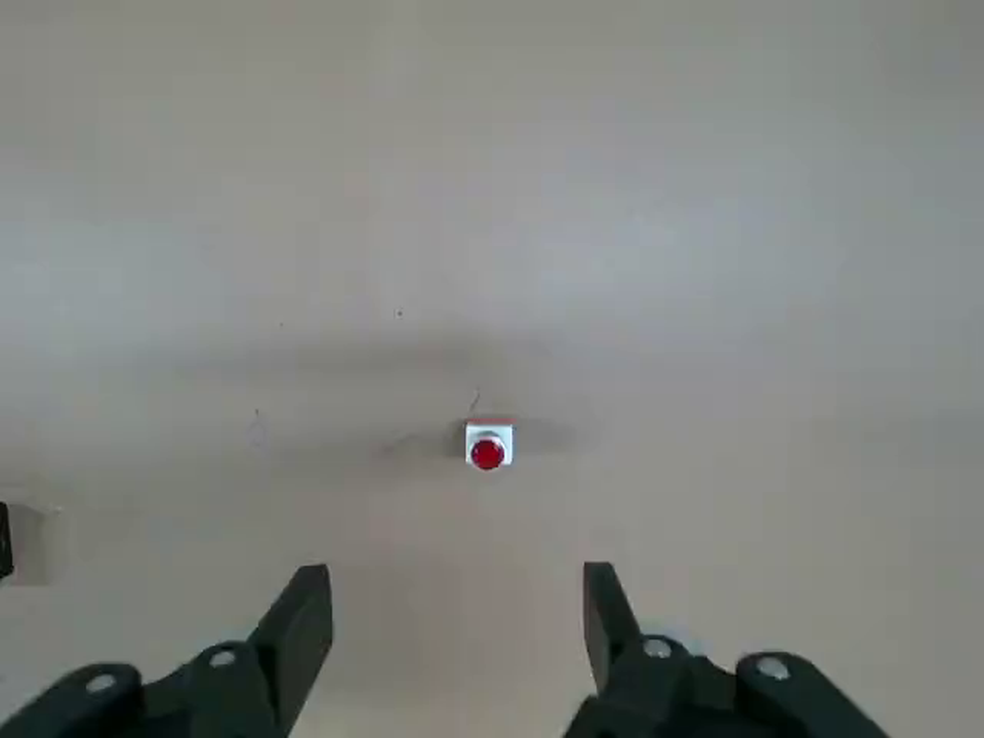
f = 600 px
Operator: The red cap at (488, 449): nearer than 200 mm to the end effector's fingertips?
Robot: nope
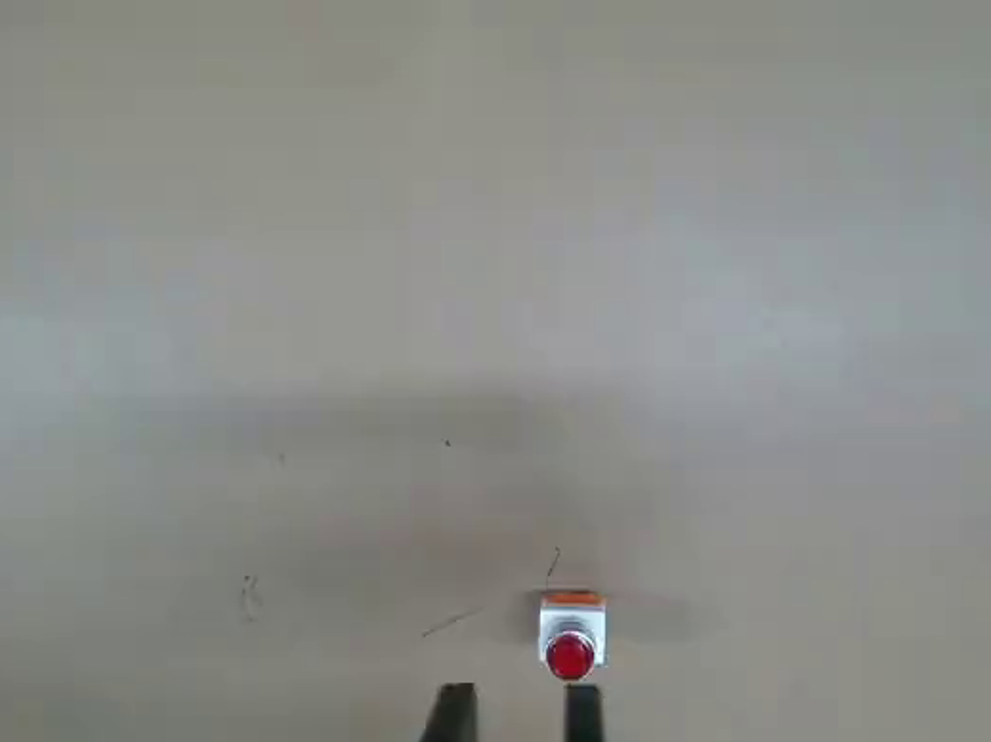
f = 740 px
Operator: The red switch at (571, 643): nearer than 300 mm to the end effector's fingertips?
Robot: yep
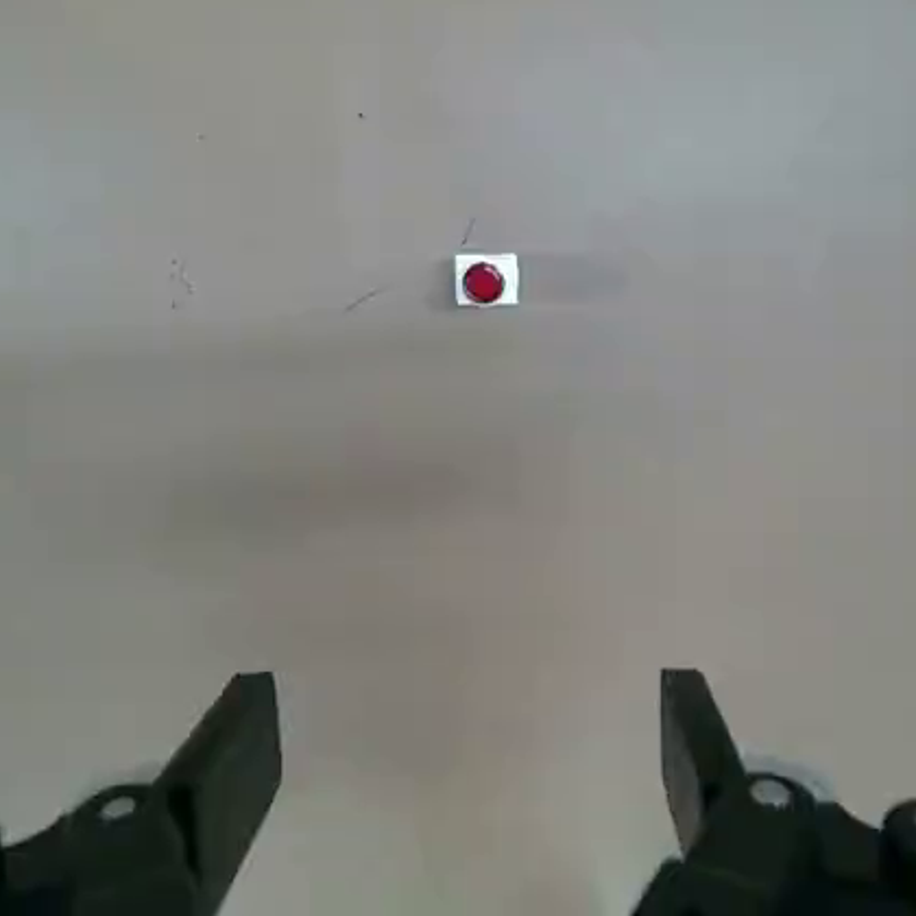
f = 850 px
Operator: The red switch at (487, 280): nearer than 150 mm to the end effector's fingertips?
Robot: nope
